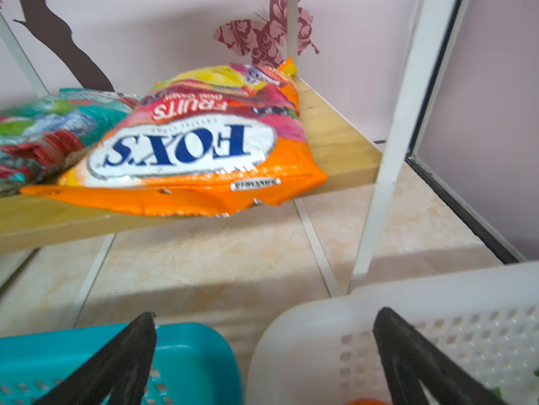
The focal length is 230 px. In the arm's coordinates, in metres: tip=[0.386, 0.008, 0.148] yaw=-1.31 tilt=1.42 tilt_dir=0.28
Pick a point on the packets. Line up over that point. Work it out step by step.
Packets: at (196, 154)
Spot straight below the gripper: (268, 354)
Offset right in the picture ~ -0.027 m
Offset up in the picture ~ 0.052 m
Picture right, in the arm's axes = (cos(yaw), sin(yaw)) = (cos(-1.31), sin(-1.31)) = (0.258, -0.966)
Picture up, in the arm's axes = (-sin(yaw), cos(yaw)) = (0.966, 0.258)
Move = offset right * picture right + offset up * picture up = -0.027 * (0.258, -0.966) + 0.052 * (0.966, 0.258) = (0.043, 0.039) m
New position = tip + move = (0.386, 0.008) + (0.043, 0.039) = (0.429, 0.047) m
Distance to move = sqrt(0.043**2 + 0.039**2) = 0.058 m
Already lined up (within 0.02 m)? 0.058 >= 0.02, so no
